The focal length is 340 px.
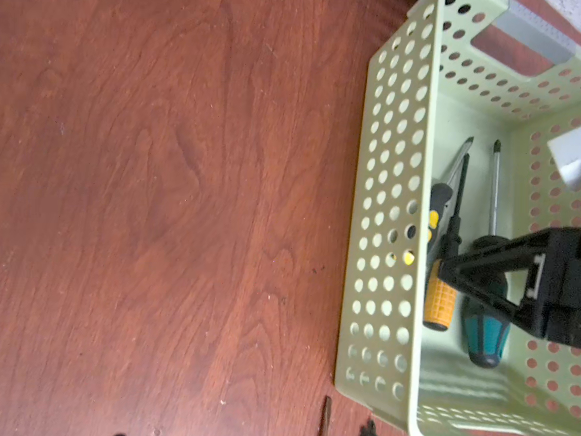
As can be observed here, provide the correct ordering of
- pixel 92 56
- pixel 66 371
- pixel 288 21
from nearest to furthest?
1. pixel 66 371
2. pixel 92 56
3. pixel 288 21

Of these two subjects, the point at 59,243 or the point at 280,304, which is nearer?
the point at 59,243

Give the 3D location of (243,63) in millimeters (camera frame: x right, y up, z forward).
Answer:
(-38, 111, 273)

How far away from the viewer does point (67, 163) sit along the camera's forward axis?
0.20 m

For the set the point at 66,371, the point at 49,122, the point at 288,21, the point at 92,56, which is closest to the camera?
the point at 66,371

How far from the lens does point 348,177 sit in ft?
0.98

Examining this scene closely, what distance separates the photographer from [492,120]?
1.288 ft

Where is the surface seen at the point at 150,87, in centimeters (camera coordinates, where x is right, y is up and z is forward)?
(-9.8, 8.4, 23.5)

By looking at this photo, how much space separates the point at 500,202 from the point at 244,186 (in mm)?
274

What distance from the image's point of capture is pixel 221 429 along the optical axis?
0.21 meters

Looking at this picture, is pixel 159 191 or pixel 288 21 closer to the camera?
pixel 159 191

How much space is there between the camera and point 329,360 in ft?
0.85

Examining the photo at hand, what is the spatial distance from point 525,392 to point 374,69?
297mm

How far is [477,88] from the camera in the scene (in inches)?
14.10

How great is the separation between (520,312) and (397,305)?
0.335 ft

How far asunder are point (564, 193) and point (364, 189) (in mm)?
206

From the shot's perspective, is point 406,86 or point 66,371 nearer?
point 66,371

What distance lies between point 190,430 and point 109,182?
0.16 metres

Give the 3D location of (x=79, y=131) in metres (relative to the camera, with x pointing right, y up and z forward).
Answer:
(-0.136, 0.051, 0.207)

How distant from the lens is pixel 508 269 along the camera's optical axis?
0.28 meters

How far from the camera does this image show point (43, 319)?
0.18 meters

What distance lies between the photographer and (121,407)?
7.39 inches

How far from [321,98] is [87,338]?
246 millimetres
